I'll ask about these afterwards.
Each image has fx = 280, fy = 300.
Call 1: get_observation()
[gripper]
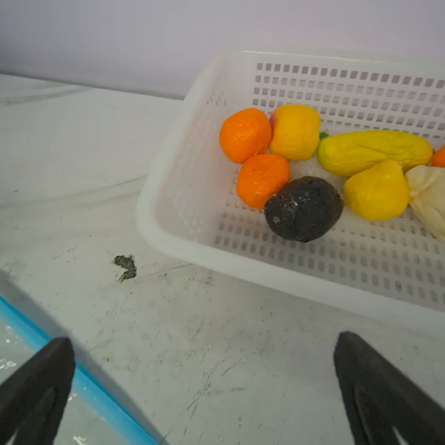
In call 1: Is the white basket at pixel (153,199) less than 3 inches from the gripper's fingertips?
Nope.
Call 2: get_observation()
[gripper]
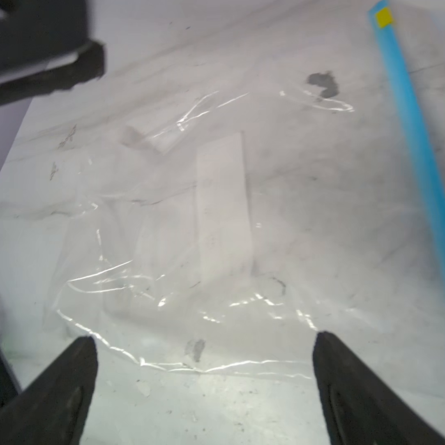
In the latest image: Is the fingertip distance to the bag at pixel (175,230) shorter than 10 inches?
Yep.
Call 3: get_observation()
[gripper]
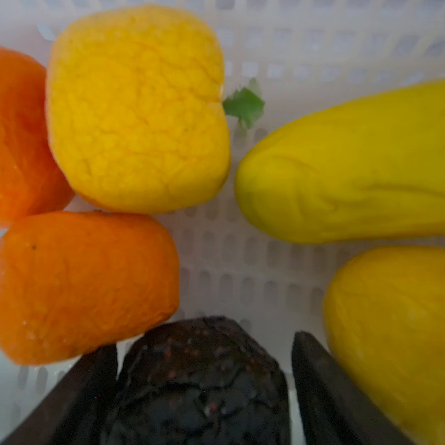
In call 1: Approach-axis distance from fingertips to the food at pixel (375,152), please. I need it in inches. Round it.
8
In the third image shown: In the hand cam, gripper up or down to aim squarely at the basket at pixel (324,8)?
up
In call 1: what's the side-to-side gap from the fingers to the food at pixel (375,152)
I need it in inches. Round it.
right 7
